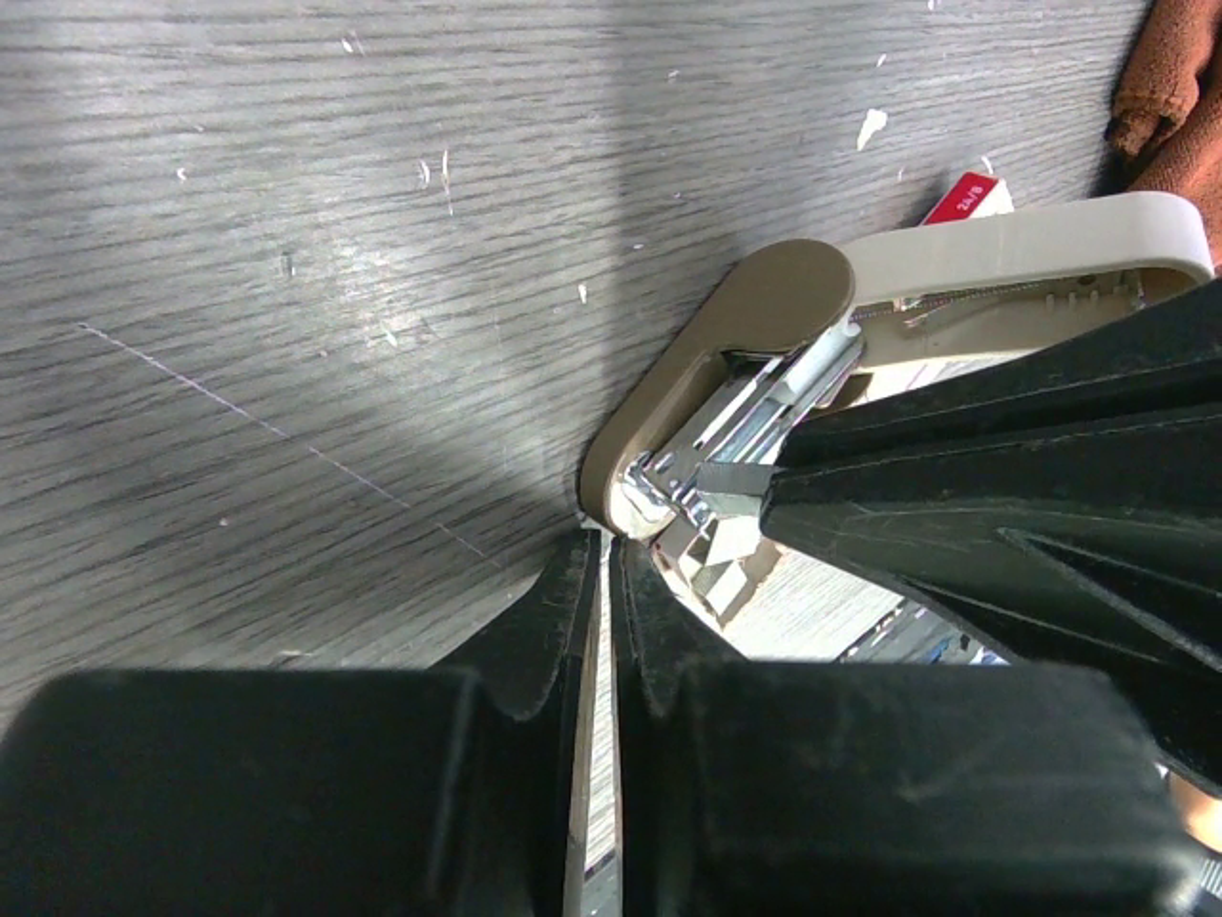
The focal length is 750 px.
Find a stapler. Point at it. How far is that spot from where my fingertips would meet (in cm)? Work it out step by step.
Where the fingertips would meet: pixel (600, 547), depth ≈ 14.9 cm
Stapler: pixel (787, 342), depth ≈ 13.3 cm
Ahead = object depth - fingertip depth = 13.3 - 14.9 = -1.6 cm
Right of the fingertips ≈ 3.3 cm
Down from the fingertips ≈ -3.8 cm
Distance = sqrt(ahead^2 + right^2 + down^2) = sqrt((-1.6)^2 + 3.3^2 + (-3.8)^2) = 5.3 cm
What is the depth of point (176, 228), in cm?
8.1
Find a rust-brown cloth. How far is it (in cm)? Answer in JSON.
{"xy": [1169, 96], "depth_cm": 23.1}
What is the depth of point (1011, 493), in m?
0.092
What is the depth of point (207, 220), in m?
0.082
